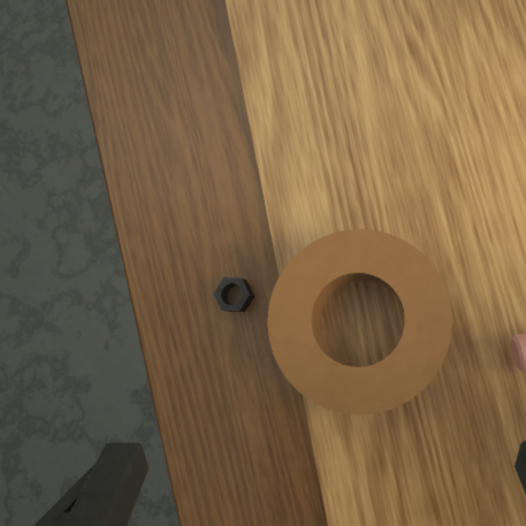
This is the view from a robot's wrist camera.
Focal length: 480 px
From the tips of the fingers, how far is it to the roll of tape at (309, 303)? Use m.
0.063 meters
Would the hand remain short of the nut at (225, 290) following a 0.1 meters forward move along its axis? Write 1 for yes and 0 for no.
0
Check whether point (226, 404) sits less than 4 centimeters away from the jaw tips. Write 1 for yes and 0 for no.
0
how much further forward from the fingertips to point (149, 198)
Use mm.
118 millimeters
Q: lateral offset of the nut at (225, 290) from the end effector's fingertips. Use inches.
1.6 inches left
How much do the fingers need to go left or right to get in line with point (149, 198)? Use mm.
78 millimeters left
